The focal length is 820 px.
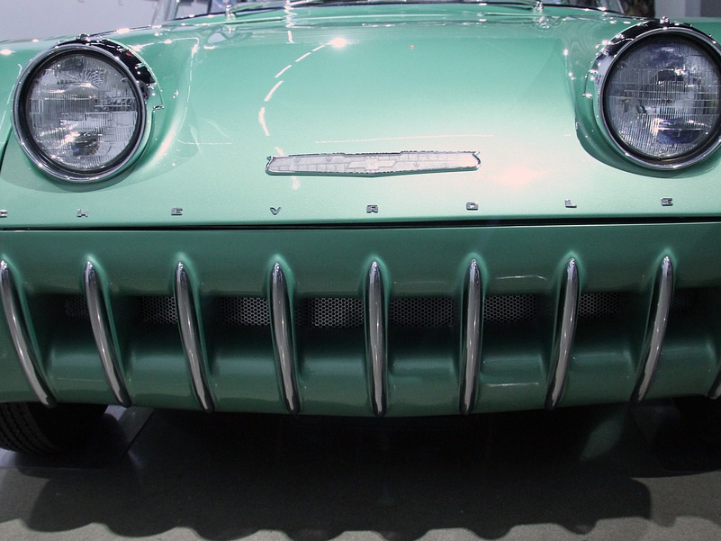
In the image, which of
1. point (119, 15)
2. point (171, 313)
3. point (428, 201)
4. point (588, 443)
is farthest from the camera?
point (119, 15)

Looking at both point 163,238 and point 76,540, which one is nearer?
point 163,238

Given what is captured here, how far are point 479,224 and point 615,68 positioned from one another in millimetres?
321

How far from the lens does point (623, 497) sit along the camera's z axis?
1.54 m

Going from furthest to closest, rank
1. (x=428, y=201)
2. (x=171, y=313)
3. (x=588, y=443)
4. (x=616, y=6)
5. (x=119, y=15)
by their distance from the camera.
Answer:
(x=119, y=15)
(x=616, y=6)
(x=588, y=443)
(x=171, y=313)
(x=428, y=201)

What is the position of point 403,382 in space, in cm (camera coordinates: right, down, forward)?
(7, 17, 128)

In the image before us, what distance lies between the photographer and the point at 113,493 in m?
1.60

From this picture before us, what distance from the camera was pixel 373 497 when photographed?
1.56 m

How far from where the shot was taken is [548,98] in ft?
4.21

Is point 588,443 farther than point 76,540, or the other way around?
point 588,443

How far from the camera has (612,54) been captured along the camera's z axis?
1.21 meters

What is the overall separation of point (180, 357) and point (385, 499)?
0.50m

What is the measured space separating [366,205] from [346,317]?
0.90ft

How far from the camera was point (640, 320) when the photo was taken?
1.26m

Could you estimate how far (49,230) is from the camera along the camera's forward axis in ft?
4.01

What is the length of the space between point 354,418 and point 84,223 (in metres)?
0.89

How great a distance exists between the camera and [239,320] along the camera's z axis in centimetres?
140

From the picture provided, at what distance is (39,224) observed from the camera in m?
1.23

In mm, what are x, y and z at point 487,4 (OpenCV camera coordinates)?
(312, -655, 1982)

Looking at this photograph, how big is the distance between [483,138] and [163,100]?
1.67ft

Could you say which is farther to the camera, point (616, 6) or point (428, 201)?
point (616, 6)

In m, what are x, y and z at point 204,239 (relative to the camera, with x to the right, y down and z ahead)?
(-0.23, -0.05, 1.20)

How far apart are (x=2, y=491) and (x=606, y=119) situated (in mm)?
1319
